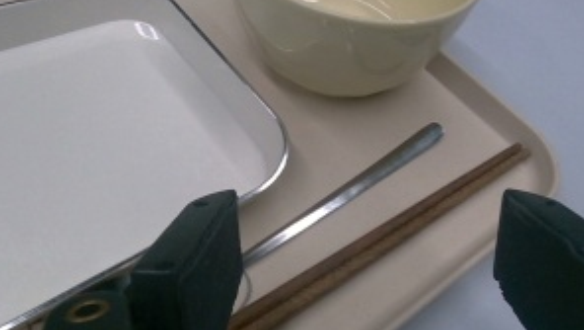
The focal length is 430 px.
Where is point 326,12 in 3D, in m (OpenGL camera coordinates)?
(0.013, 0.056, -0.162)

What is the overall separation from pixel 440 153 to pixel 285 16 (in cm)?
10.1

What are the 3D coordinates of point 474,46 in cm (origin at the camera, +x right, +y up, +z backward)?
(11.8, 7.6, -27.1)

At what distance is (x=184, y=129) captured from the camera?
0.678ft

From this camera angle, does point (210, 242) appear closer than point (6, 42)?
Yes

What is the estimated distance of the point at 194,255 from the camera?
7.3cm

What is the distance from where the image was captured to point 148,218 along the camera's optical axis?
17.8 cm

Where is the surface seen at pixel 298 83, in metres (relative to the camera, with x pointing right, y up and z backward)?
(0.004, 0.040, -0.215)

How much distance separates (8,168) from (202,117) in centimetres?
8.1

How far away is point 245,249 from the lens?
17.3 cm

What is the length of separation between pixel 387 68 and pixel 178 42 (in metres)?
0.119

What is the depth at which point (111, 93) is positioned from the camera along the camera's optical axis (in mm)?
216

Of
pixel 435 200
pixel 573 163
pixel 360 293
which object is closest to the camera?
pixel 360 293

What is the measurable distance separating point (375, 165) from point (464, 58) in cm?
11.2

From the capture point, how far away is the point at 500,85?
0.251 meters

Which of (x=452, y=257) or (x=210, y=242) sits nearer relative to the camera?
(x=210, y=242)

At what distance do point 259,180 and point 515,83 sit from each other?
0.172 m

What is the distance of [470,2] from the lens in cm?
17.4

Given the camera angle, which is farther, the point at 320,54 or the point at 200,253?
the point at 320,54

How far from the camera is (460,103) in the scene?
23.3cm

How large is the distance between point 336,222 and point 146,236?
77 mm

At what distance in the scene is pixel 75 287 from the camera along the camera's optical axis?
158mm

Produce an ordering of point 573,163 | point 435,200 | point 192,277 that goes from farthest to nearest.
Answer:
point 573,163
point 435,200
point 192,277
